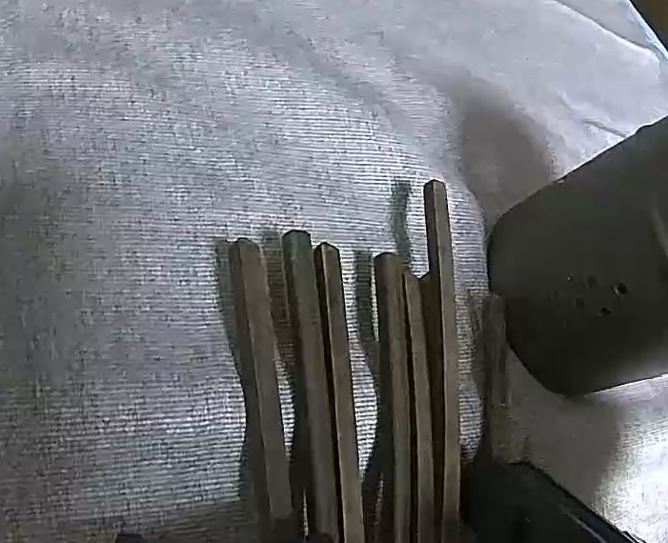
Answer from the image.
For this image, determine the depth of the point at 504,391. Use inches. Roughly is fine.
7 inches
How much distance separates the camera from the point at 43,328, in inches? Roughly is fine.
5 inches
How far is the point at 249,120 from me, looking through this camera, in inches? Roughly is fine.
7 inches
